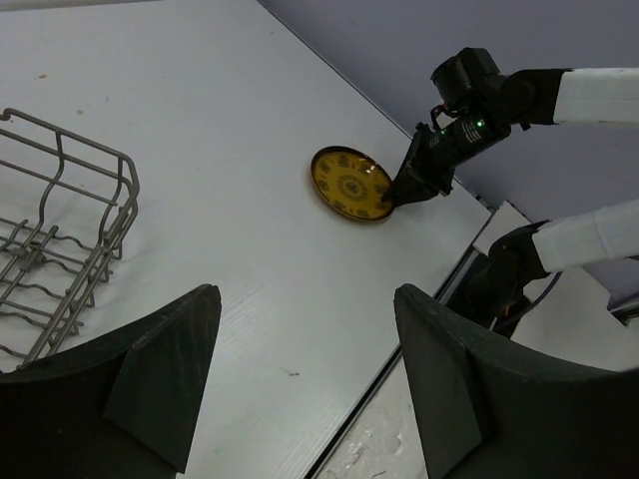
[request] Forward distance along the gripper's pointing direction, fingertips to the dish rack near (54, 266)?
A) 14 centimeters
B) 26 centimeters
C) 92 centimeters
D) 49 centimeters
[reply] A
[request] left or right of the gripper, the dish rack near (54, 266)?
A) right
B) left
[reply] B
